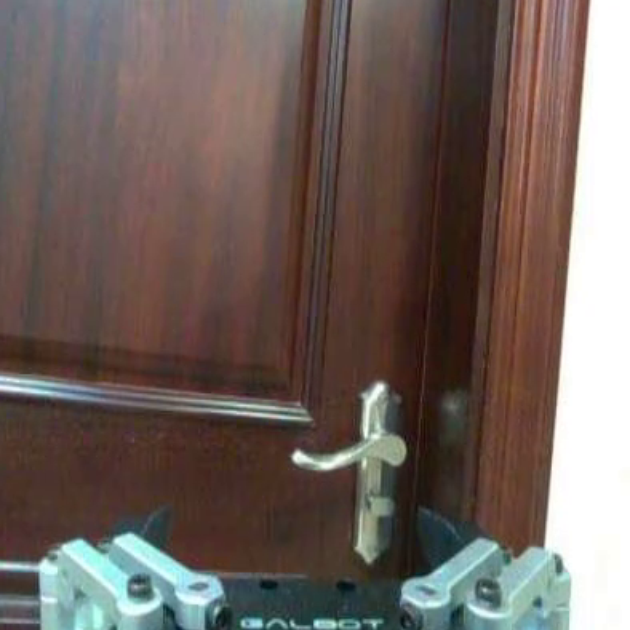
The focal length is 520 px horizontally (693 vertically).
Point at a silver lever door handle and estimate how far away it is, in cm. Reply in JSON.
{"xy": [384, 446], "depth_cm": 50.4}
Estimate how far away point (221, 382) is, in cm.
52.6
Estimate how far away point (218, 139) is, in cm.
52.6
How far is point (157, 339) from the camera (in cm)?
51.6
